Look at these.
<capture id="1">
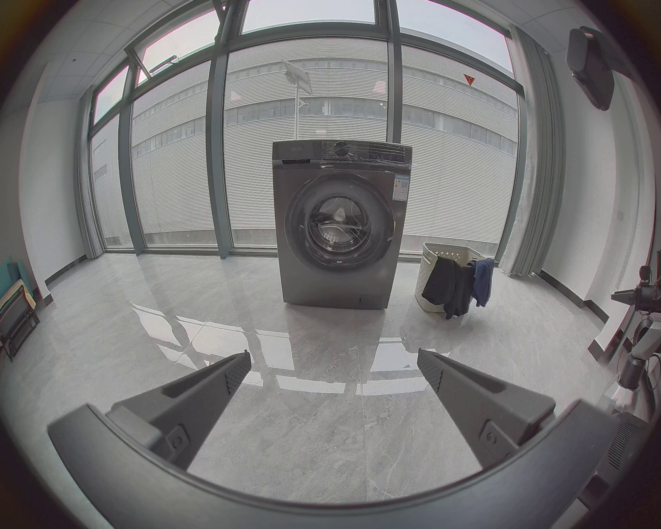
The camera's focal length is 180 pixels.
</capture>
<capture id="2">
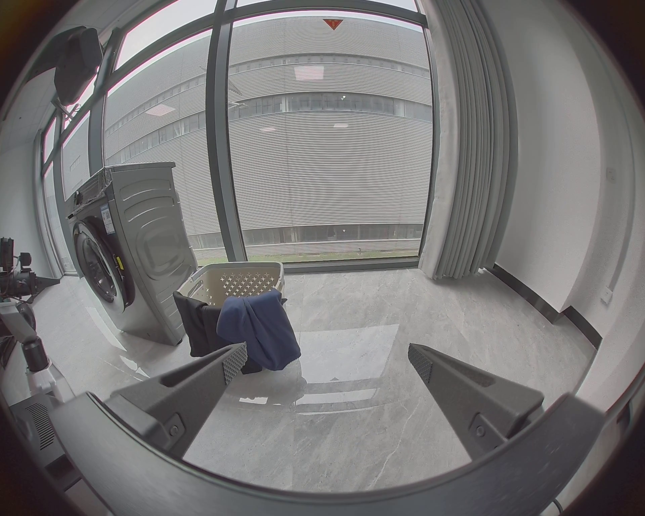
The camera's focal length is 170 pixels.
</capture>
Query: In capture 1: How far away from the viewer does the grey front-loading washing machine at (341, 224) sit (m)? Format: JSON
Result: {"result_m": 0.794}
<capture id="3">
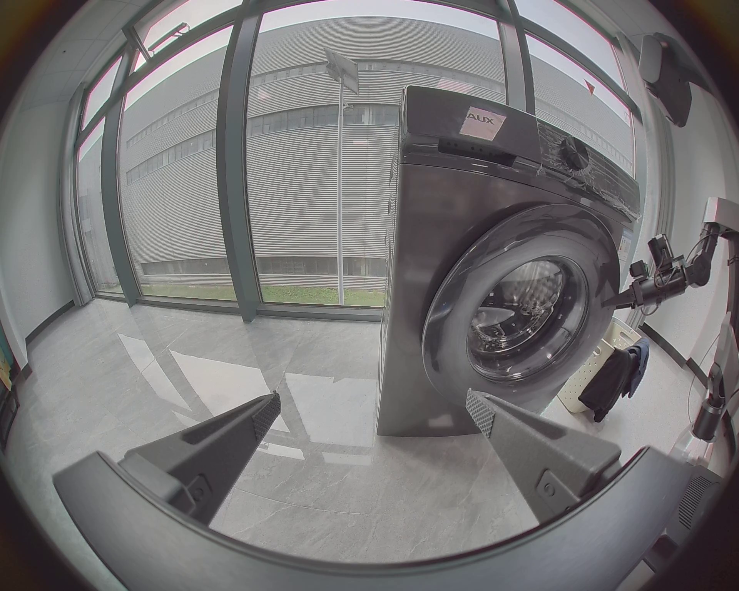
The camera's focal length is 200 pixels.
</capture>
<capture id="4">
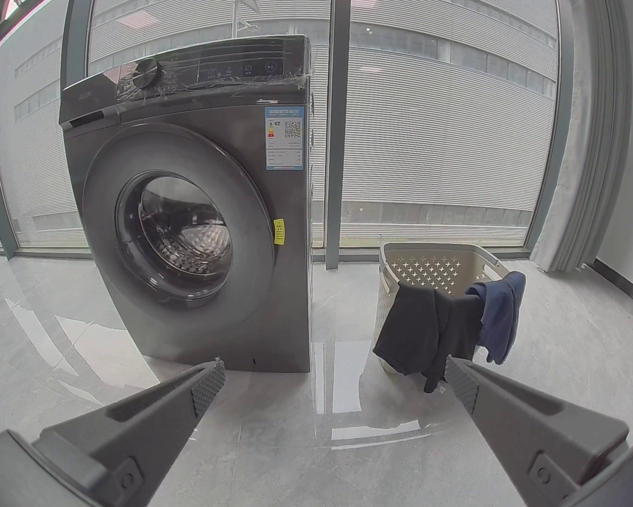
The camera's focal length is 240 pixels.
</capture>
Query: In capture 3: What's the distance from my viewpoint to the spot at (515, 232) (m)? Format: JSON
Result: {"result_m": 0.252}
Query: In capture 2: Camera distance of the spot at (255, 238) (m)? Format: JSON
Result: {"result_m": 1.254}
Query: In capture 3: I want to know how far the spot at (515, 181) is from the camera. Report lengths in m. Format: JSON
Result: {"result_m": 0.234}
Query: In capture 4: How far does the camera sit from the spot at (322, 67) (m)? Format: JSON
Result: {"result_m": 0.878}
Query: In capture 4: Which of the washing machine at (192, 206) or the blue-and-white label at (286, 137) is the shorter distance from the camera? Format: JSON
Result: {"result": "blue-and-white label"}
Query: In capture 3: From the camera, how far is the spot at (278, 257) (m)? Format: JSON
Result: {"result_m": 1.104}
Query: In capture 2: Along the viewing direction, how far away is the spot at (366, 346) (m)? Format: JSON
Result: {"result_m": 0.705}
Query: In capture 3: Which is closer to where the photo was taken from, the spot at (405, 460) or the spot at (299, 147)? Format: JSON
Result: {"result": "spot at (405, 460)"}
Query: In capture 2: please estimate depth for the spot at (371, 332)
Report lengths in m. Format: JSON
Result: {"result_m": 0.778}
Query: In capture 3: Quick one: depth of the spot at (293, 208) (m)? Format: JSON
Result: {"result_m": 0.977}
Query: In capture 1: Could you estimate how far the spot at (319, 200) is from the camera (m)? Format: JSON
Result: {"result_m": 0.747}
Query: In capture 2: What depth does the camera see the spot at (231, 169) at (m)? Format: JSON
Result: {"result_m": 1.023}
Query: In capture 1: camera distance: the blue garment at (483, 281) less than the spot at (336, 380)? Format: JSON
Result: {"result": false}
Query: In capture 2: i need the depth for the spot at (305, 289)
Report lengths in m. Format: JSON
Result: {"result_m": 1.121}
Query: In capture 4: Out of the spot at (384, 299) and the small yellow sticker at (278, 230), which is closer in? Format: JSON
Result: {"result": "small yellow sticker at (278, 230)"}
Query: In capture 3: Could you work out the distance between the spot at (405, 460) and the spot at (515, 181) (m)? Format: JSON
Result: {"result_m": 0.726}
